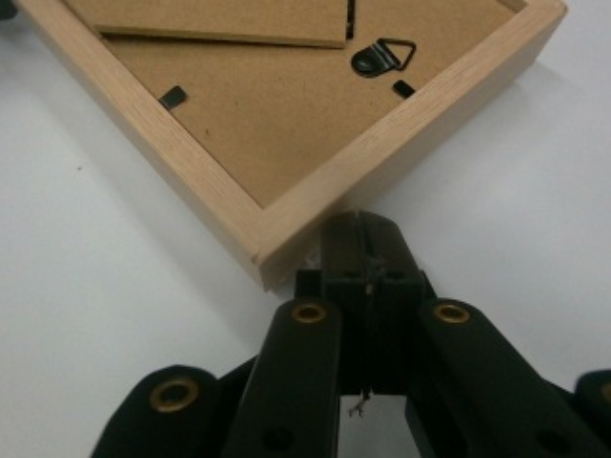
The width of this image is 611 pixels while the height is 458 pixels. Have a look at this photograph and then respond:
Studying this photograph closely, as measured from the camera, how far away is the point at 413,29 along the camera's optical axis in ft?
0.482

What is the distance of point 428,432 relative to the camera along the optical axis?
0.067 metres

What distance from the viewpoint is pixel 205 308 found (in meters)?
0.114

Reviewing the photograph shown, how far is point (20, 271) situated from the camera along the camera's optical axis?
117 mm

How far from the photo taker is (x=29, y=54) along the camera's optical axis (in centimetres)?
15.1

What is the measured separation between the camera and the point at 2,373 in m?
0.107

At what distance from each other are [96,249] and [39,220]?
0.068ft

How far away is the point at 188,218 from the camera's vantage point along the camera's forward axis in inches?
4.91

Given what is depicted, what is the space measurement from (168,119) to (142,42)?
68 mm

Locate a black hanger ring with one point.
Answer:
(382, 54)

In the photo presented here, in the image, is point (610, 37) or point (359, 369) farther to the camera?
point (610, 37)

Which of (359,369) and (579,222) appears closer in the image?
(359,369)

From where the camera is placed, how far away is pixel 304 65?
13.3 cm

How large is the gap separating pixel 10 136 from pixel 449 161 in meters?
0.143

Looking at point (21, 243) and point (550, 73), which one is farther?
point (550, 73)

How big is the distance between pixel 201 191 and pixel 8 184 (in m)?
0.083

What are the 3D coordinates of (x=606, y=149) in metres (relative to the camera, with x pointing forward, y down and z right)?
(0.137, -0.027, 0.102)

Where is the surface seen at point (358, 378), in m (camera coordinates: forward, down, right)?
(0.075, 0.027, 0.010)
